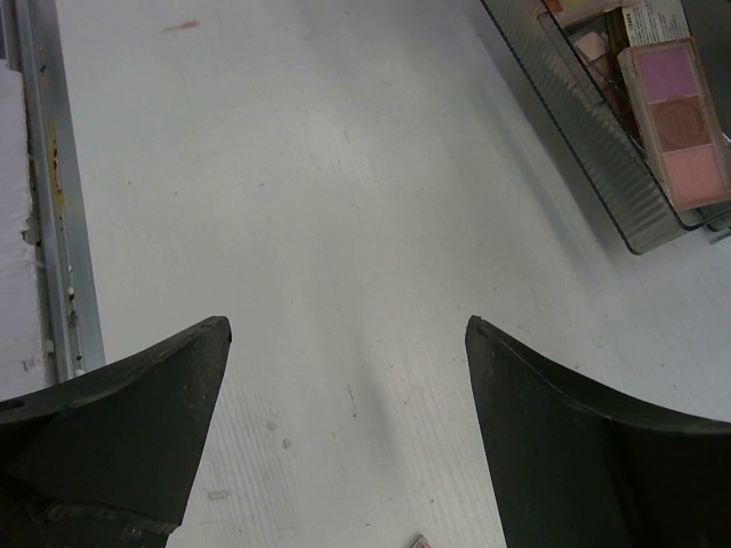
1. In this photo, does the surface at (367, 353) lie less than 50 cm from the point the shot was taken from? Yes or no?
Yes
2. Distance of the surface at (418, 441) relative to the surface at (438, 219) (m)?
0.160 m
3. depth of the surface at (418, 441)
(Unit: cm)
29.4 cm
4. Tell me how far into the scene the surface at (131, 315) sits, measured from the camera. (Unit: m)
0.313 m
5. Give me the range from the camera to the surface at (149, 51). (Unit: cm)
37.7 cm
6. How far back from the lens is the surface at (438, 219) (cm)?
33.9 cm
